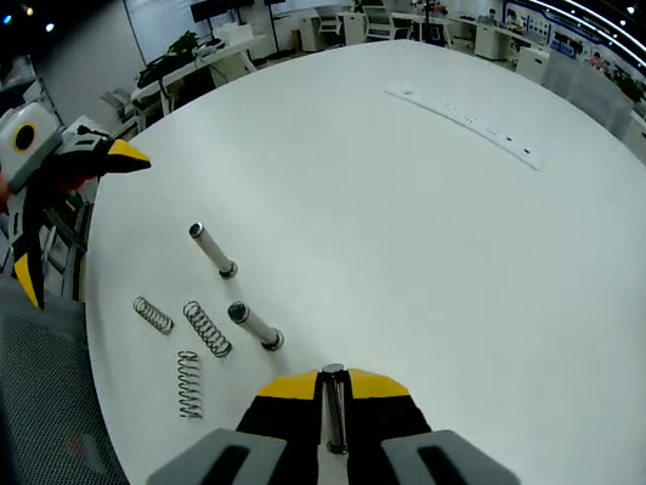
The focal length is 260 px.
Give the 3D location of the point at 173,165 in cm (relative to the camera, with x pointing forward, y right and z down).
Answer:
(35.2, -24.5, -12.6)

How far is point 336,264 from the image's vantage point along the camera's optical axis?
202mm

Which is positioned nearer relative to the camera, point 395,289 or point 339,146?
point 395,289

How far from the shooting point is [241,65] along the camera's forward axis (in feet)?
6.911

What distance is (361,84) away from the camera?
0.437 meters

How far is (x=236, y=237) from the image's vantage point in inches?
9.28

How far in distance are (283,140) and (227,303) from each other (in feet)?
0.768

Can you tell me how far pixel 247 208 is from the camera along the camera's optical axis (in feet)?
0.844

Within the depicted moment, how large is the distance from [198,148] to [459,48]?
17.885 feet

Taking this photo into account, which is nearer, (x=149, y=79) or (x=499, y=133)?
(x=499, y=133)

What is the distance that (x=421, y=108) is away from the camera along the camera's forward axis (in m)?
0.350

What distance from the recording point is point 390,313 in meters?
0.172

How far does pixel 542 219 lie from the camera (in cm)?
19.6

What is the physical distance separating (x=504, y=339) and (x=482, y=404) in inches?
1.99

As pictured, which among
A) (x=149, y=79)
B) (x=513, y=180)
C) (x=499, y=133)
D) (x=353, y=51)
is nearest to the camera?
(x=513, y=180)

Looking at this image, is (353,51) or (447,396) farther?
(353,51)

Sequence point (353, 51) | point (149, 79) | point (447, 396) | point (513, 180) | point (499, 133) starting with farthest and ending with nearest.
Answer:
1. point (149, 79)
2. point (353, 51)
3. point (499, 133)
4. point (513, 180)
5. point (447, 396)

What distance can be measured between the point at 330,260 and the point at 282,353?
8.2 cm

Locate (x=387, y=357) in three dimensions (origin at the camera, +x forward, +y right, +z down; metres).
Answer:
(0.153, 0.042, 0.076)

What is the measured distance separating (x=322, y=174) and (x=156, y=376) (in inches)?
10.15

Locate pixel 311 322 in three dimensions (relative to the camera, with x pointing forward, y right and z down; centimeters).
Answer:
(17.6, -0.9, 5.7)

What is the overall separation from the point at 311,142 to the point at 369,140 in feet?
0.246

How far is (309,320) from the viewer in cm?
17.7
